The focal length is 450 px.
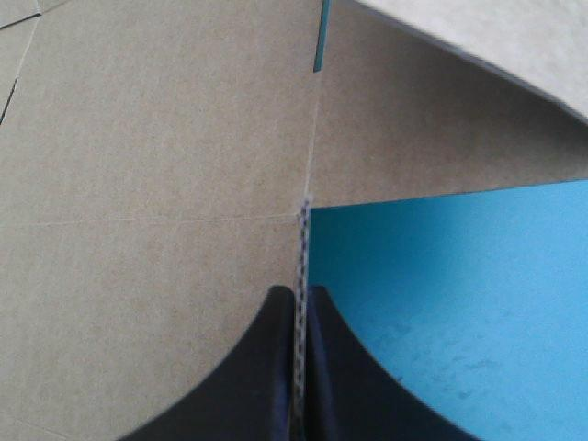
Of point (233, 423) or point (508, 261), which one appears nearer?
point (233, 423)

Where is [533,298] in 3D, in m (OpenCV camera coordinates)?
(0.127, 0.052, 0.242)

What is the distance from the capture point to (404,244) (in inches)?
10.40

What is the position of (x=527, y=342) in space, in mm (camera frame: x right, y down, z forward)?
(121, 74, 236)

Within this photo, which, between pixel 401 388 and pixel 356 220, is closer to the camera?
pixel 401 388

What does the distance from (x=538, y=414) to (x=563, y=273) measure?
73 mm

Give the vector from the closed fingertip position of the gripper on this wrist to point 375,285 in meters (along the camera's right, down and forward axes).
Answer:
(0.046, 0.017, 0.137)

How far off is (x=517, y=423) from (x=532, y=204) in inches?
4.51

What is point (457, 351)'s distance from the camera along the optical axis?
0.241 metres

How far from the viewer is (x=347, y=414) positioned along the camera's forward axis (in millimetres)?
66

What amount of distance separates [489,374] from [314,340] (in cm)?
18.4

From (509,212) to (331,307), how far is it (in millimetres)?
193

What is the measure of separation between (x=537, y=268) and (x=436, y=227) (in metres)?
0.056

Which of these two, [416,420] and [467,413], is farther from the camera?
[467,413]

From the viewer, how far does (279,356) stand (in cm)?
8.4

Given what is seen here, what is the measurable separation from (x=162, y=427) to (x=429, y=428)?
36mm

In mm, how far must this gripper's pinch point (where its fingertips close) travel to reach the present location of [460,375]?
155

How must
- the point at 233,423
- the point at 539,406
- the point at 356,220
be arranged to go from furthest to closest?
the point at 356,220
the point at 539,406
the point at 233,423

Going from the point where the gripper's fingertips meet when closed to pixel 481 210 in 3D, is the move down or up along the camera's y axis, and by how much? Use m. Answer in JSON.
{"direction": "up", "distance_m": 0.025}

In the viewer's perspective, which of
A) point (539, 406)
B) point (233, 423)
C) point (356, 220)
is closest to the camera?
point (233, 423)

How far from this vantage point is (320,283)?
0.873ft

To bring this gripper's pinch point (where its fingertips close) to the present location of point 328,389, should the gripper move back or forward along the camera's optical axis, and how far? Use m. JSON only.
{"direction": "back", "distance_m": 0.049}

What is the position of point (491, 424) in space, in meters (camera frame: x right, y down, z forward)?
(0.099, 0.112, 0.227)

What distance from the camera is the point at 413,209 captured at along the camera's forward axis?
0.270 m

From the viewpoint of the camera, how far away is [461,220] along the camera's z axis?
0.262m

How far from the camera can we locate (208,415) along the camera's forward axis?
0.064 m

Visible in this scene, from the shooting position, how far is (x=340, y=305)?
0.260m
